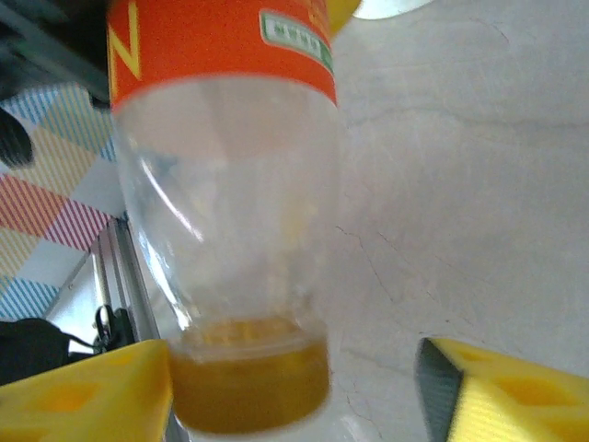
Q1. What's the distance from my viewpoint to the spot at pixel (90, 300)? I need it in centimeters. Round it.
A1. approximately 56cm

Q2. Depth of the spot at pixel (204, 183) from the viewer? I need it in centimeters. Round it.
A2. approximately 7cm

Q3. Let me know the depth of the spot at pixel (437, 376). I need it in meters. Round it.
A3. approximately 0.08m

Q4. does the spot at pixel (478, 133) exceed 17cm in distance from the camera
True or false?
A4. true

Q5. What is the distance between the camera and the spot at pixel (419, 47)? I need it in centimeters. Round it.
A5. approximately 32cm

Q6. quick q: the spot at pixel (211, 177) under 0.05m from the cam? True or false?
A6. false

